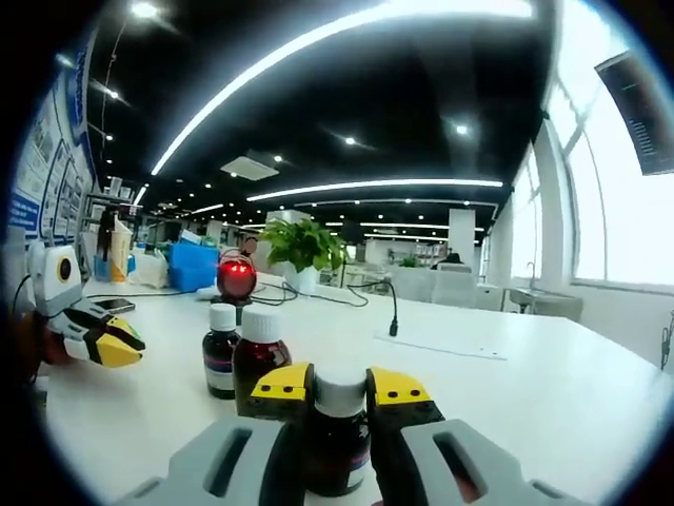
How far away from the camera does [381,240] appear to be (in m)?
5.239

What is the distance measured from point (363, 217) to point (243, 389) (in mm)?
5433

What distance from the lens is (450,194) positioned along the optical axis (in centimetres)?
440.8

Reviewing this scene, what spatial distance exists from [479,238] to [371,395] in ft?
20.757

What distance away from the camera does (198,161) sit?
139.51 inches

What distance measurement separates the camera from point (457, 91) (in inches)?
70.28

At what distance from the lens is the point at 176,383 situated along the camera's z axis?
0.553 ft

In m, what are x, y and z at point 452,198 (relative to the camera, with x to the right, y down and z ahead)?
(2.379, -1.395, 4.545)

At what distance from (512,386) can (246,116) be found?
11.968ft

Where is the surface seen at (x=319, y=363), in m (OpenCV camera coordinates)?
(-0.043, 0.157, 0.311)

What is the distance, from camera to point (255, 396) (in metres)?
0.070

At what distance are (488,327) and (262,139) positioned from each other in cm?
382.6

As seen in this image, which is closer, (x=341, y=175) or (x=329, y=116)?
(x=329, y=116)

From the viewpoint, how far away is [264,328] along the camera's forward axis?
0.458 feet

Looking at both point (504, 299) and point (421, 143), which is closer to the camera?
point (504, 299)

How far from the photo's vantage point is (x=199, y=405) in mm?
150

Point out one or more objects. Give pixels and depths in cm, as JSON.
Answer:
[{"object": "potted plant", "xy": [300, 242], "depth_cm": 85.6}]

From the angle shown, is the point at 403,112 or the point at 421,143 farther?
the point at 421,143
